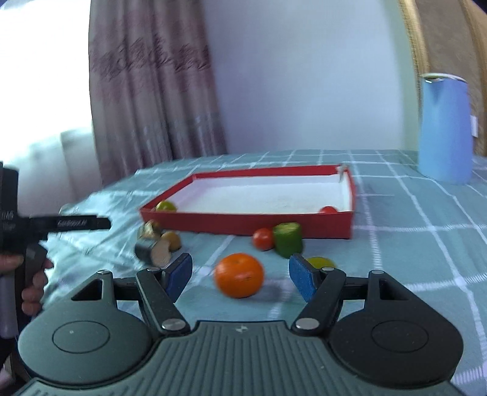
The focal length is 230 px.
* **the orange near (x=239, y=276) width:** 4 centimeters
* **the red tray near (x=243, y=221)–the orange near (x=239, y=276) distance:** 10 centimeters
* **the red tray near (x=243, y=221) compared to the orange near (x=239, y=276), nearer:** The orange
